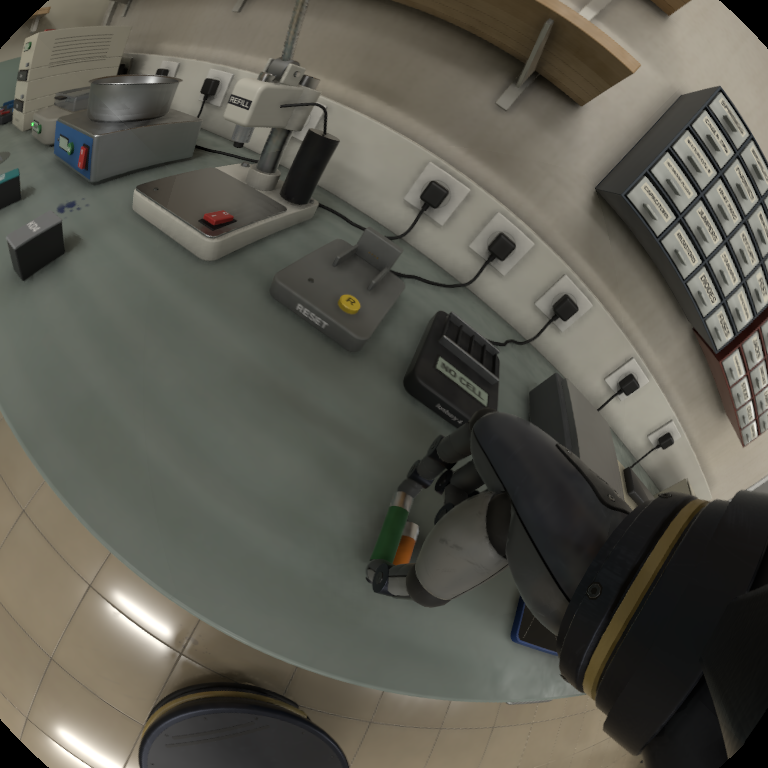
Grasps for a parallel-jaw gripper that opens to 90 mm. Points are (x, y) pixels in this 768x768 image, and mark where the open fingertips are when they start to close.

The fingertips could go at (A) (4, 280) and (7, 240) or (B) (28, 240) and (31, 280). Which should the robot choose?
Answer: B

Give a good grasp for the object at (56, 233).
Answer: [[6, 279], [67, 232]]

